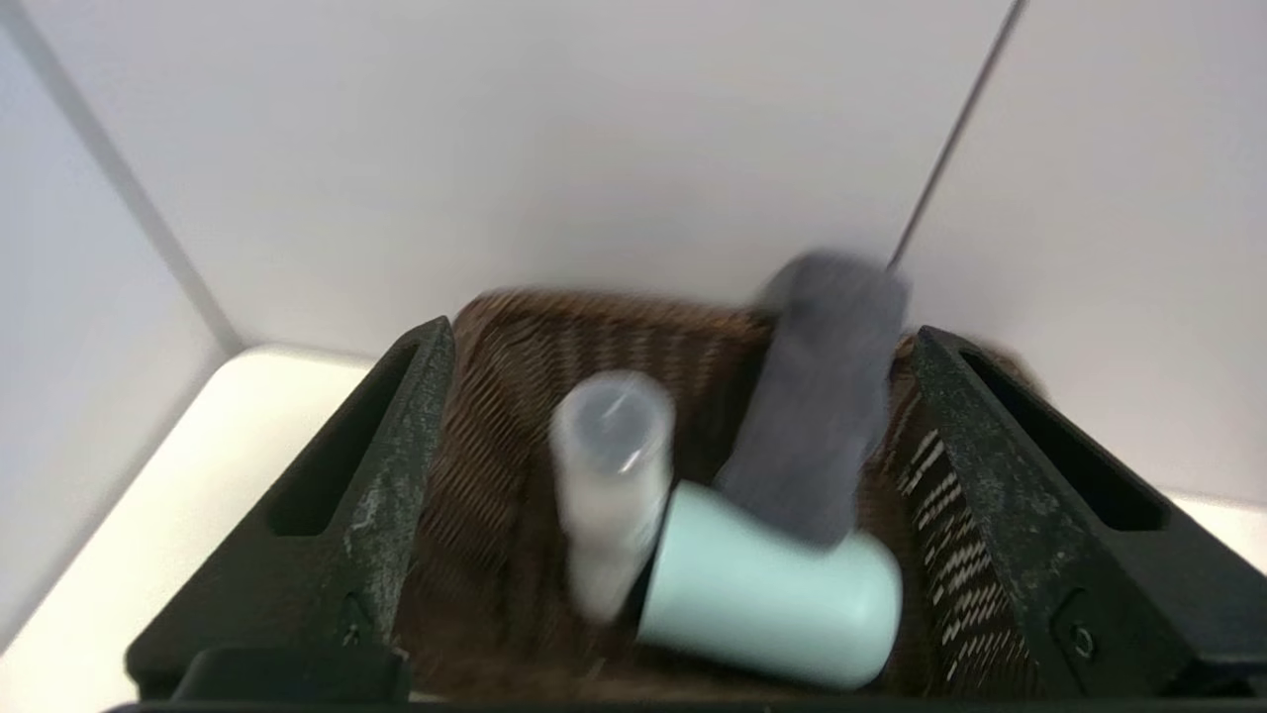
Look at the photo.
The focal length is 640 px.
Query: Is the dark grey cloth at 812,432 wider than a width of 10 cm?
Result: no
Query: For the dark basket at 495,637 to end up at the dark grey cloth at 812,432, does it shift right or left?
Result: right
Query: Which side of the bottle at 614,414 is the dark grey cloth at 812,432 on in the image, left or right?
Result: right
Query: Judging by the image, which way, down or up, should the dark basket at 495,637 go to reach the bottle?
Result: up
Query: with the dark grey cloth at 812,432 as reference, is the dark basket at 495,637 up or down in the image
Result: down
